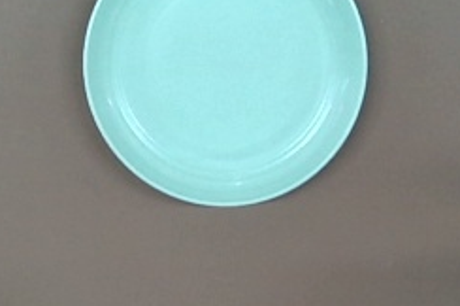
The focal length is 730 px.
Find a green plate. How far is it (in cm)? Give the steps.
Pixel: (225, 38)
Opposite edges: (83, 63), (366, 63)
Span in pixels = 366 - 83 = 283 px
True span ~ 19.9 cm
Depth = focal length * true span / span in pixels = 730 * 19.9 / 283 = 51.3 cm
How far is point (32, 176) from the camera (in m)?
0.559
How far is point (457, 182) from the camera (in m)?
0.556
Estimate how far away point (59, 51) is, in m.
0.534
